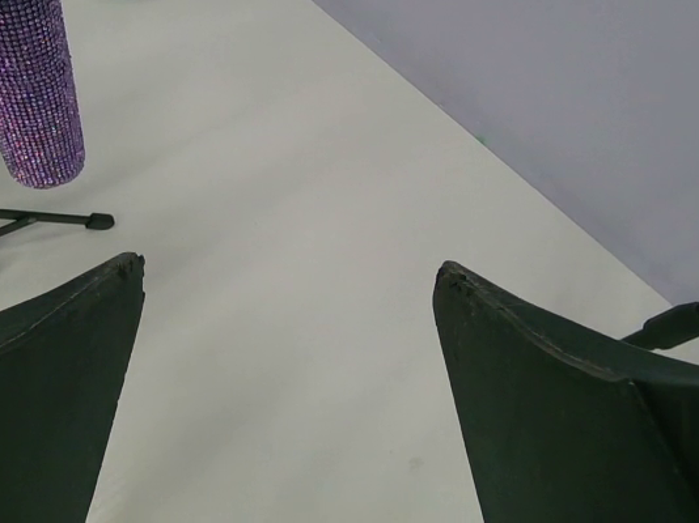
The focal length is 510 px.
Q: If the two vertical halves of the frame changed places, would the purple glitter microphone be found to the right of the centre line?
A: Yes.
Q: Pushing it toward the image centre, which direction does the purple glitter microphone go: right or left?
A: Right.
